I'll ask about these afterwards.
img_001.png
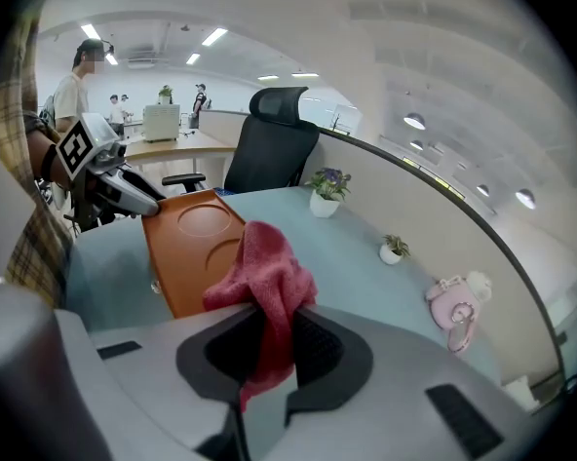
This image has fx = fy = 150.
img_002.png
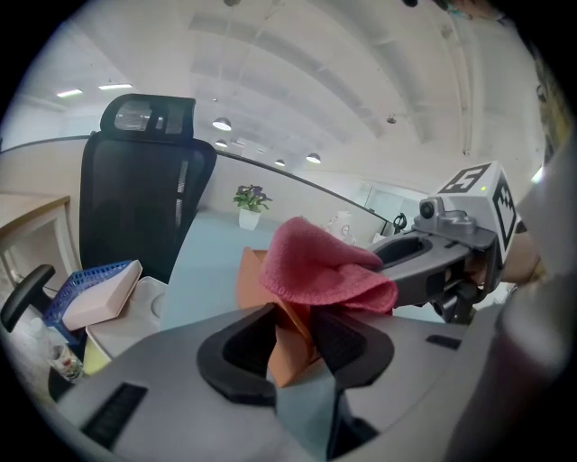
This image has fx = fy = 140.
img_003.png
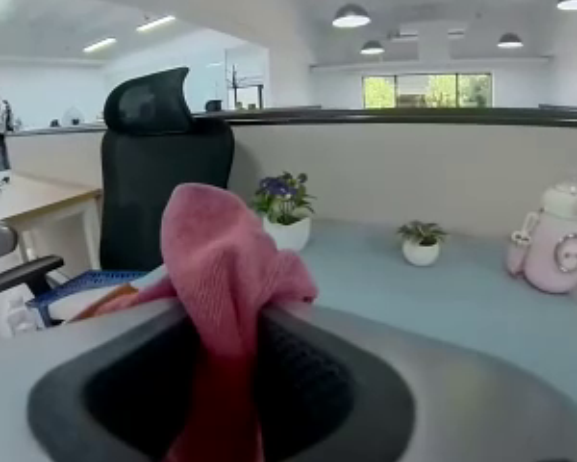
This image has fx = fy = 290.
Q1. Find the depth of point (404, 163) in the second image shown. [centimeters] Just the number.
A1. 273.2

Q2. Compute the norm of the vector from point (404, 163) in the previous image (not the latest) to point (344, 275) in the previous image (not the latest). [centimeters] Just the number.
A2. 441.8

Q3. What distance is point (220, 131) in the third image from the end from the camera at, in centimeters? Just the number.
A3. 106.8

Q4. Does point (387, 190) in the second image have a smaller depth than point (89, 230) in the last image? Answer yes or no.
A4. no

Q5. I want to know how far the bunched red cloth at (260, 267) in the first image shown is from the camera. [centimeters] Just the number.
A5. 10.9

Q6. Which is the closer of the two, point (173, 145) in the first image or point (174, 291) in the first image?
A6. point (174, 291) in the first image

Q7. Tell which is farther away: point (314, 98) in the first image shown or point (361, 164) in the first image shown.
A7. point (314, 98) in the first image shown

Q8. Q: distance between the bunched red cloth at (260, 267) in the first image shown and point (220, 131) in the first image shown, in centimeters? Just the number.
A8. 143.5

